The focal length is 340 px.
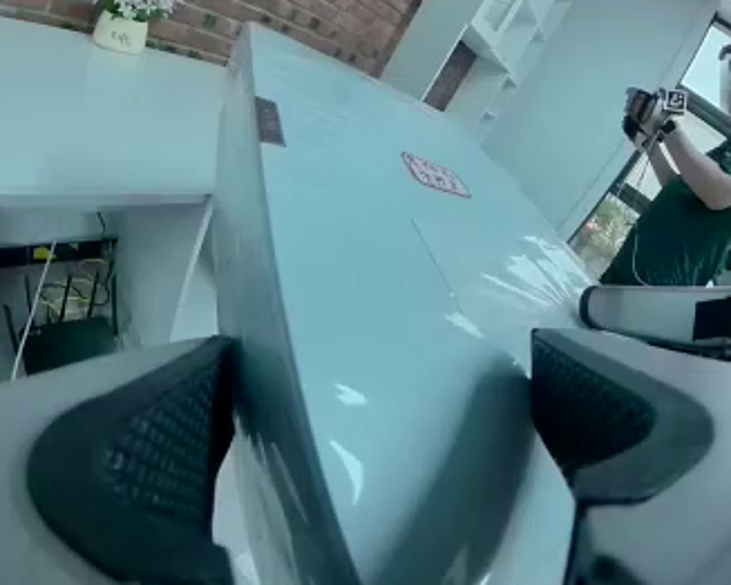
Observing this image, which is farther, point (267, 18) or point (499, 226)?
point (267, 18)

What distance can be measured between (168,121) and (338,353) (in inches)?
23.02

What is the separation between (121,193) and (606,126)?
2.341 metres

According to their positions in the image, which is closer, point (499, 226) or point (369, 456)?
point (369, 456)

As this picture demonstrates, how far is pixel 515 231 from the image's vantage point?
0.482 ft

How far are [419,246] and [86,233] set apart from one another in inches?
46.67

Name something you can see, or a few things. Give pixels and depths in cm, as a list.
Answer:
- panel (374,262): 9.9 cm
- small flower pot (124,16): 44.8 cm

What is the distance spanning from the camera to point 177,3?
57.7 cm

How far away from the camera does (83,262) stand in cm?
90.5

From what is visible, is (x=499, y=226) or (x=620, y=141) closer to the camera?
(x=499, y=226)

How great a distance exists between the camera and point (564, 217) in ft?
6.254

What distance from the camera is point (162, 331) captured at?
0.772 meters

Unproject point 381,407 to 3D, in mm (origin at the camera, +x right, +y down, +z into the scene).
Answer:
(3, 25, 75)

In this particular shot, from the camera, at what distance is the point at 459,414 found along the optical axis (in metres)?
0.085

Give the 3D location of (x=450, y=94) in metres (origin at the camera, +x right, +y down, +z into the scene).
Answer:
(0.503, -1.122, 1.679)

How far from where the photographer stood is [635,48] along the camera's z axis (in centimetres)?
135.4

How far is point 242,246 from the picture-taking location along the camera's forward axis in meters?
0.099

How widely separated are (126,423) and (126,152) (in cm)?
47.0
